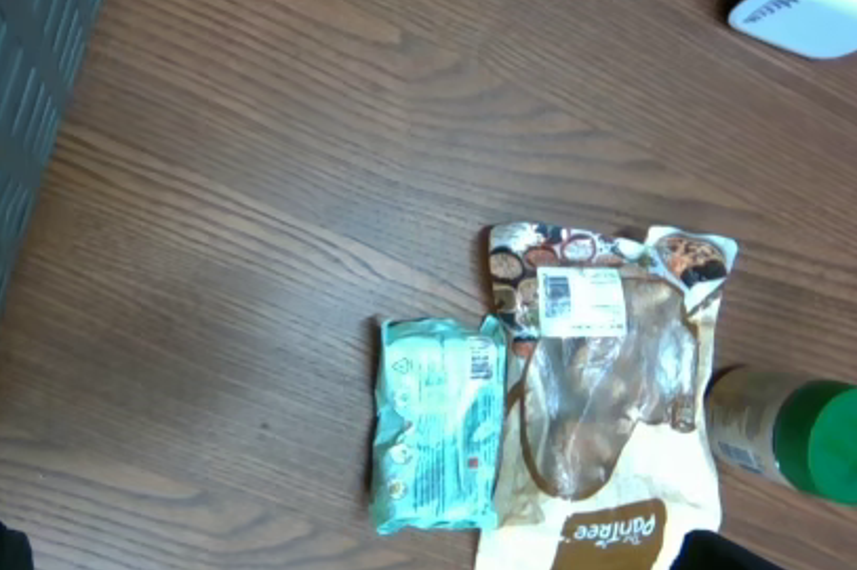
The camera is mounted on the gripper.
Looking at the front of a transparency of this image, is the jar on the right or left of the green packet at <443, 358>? right
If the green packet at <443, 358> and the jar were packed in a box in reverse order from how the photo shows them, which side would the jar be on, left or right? left
